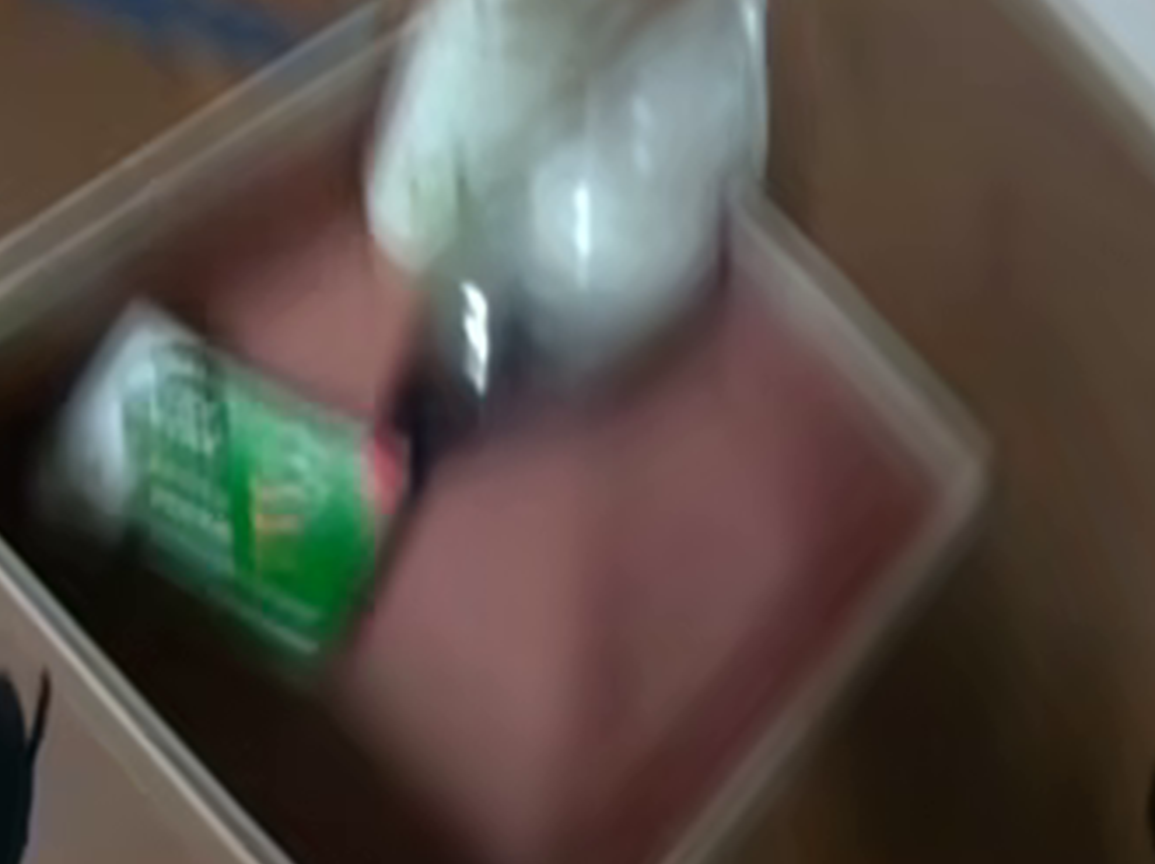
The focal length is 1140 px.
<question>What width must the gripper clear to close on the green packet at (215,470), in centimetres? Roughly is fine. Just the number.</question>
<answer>6</answer>
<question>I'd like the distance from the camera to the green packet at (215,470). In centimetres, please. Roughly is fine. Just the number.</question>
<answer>29</answer>
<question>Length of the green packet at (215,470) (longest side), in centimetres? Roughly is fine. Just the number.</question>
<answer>9</answer>
